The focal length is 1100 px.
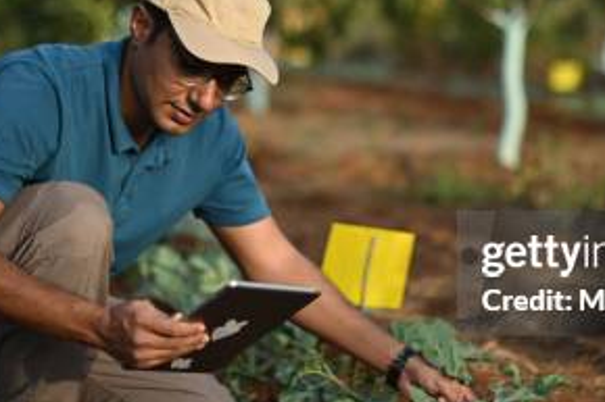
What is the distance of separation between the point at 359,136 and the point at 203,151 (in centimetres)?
996

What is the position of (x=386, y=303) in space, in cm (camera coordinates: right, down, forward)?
(28, 33, 362)

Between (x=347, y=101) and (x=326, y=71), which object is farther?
(x=326, y=71)

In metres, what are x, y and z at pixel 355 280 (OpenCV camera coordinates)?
(0.18, 0.26, 3.65)

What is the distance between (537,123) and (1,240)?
11847 mm

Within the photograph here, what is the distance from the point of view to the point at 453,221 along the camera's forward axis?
21.8 feet

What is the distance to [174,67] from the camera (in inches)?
95.0

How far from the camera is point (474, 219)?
3.33 m

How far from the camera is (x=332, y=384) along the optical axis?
313 cm

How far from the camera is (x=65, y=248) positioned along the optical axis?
2.34 meters

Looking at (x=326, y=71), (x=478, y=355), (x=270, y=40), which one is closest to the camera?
(x=478, y=355)

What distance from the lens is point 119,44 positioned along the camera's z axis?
263 cm

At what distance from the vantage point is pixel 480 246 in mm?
3367

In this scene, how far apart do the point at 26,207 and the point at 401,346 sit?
97 cm

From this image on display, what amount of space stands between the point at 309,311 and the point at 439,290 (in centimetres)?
227

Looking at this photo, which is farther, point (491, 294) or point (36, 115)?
point (491, 294)

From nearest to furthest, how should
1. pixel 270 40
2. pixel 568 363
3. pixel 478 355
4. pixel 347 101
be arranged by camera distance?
1. pixel 478 355
2. pixel 568 363
3. pixel 270 40
4. pixel 347 101

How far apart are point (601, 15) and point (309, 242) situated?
2345 cm

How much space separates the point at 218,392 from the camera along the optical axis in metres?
2.78

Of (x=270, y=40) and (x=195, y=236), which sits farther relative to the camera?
(x=270, y=40)

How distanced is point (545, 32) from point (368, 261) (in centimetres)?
2492

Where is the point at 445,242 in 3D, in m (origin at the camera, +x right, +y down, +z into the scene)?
(0.77, 0.22, 5.89)

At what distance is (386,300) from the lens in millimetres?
3624
